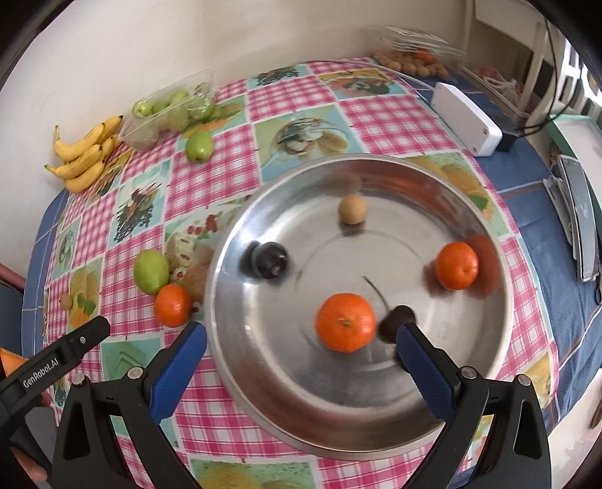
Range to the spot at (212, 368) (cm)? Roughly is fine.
Maybe 17 centimetres.
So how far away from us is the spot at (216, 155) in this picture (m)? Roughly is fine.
Looks like 0.26 metres.
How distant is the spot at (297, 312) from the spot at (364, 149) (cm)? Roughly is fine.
About 18 centimetres.
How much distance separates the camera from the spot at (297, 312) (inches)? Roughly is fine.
It's about 7 inches away.
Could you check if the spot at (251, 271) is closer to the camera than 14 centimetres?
No.
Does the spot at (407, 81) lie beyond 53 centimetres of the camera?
No.
